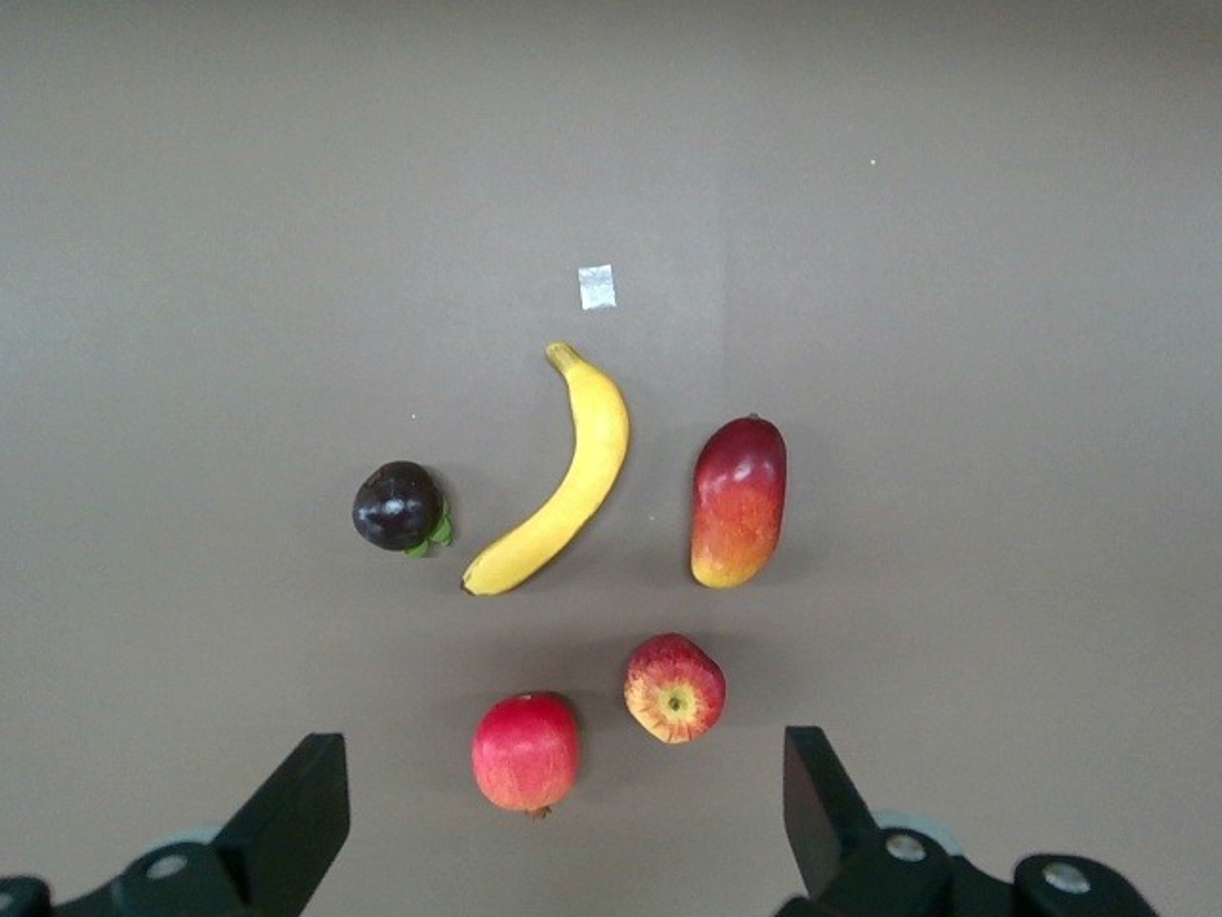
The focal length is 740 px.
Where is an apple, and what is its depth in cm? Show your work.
Pixel: (673, 686)
Endpoints: (636, 651), (711, 727)
Size in the image = sqrt((711 - 636)^2 + (727 - 651)^2) = 107 px
Actual size ≈ 7.2 cm
Depth = focal length * actual size / size in the image = 740 * 7.2 / 107 = 49.8 cm
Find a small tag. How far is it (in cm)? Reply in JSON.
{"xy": [596, 281], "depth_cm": 53.3}
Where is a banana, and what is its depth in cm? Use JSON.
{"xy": [524, 549], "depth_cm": 52.0}
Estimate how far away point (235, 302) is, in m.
0.54
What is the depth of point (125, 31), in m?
0.52
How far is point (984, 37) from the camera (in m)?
0.52
